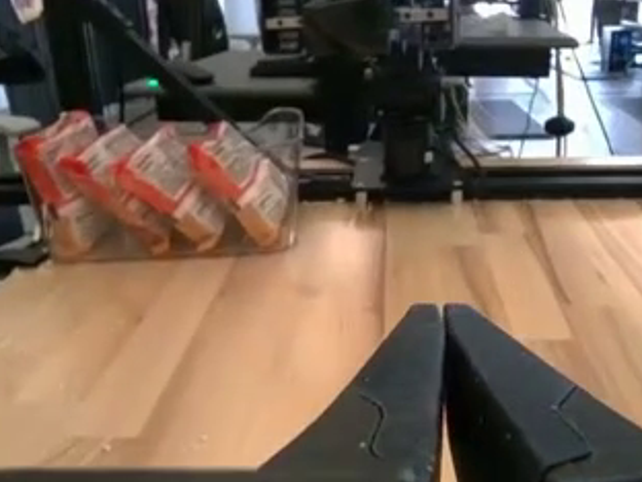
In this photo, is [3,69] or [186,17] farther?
[186,17]

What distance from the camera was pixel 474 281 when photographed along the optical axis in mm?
555

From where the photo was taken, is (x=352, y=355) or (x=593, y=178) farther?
(x=593, y=178)

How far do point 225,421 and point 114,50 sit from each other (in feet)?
1.61

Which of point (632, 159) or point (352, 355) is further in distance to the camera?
point (632, 159)

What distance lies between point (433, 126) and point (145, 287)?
14.59 inches

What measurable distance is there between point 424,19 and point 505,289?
0.24 meters

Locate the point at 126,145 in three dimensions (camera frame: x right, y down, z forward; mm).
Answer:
(-190, -95, 675)

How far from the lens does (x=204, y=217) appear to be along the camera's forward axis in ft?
2.06

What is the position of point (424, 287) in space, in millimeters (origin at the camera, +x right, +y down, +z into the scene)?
(88, 38, 552)

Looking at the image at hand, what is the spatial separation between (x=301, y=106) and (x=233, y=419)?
80.9 centimetres

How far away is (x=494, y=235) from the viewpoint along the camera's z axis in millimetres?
646

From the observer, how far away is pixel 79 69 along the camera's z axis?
0.74 meters

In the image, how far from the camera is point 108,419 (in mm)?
413

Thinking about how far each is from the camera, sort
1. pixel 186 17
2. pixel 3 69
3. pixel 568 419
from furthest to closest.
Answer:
pixel 186 17
pixel 3 69
pixel 568 419

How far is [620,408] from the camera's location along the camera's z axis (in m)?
0.39

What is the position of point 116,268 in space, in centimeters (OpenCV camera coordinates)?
(-18.1, 2.4, 61.8)

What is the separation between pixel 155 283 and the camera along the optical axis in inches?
23.05

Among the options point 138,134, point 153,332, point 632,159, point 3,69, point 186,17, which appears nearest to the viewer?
point 153,332

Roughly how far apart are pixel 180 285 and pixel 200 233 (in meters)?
0.07

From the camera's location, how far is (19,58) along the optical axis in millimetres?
940

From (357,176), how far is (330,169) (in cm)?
6.4

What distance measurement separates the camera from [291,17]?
0.60 meters
